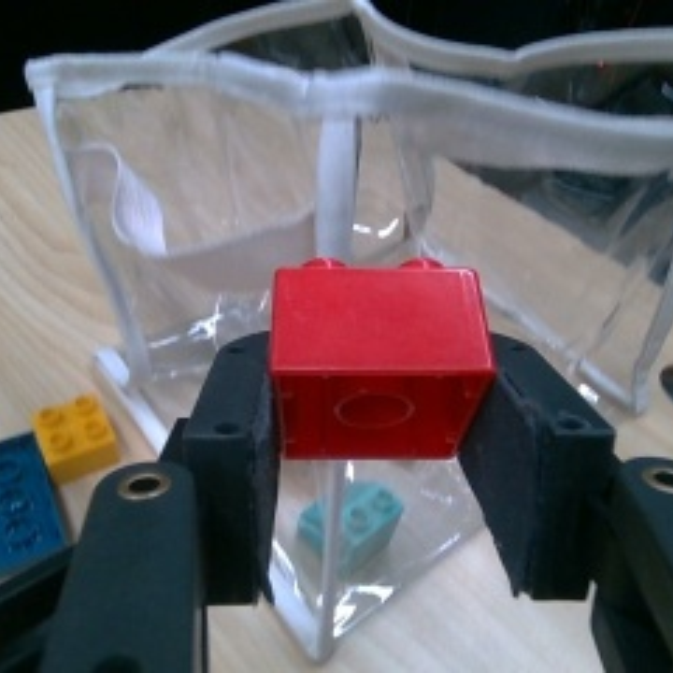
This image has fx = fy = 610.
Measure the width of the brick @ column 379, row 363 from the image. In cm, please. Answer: 3.3 centimetres
